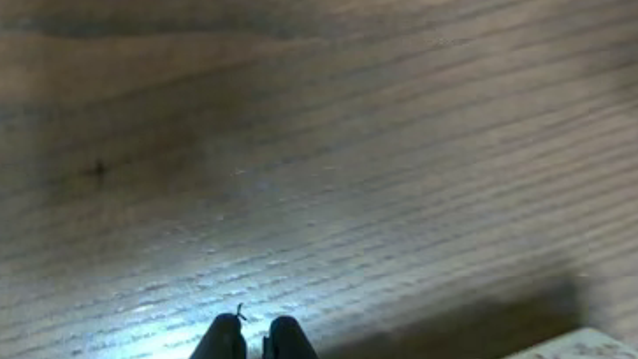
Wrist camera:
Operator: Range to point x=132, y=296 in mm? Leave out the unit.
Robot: 137
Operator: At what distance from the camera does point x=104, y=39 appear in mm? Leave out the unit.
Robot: 129
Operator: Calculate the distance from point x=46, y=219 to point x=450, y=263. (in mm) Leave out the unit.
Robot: 103
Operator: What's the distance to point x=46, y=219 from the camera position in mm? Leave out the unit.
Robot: 130
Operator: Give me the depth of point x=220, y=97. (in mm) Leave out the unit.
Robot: 137
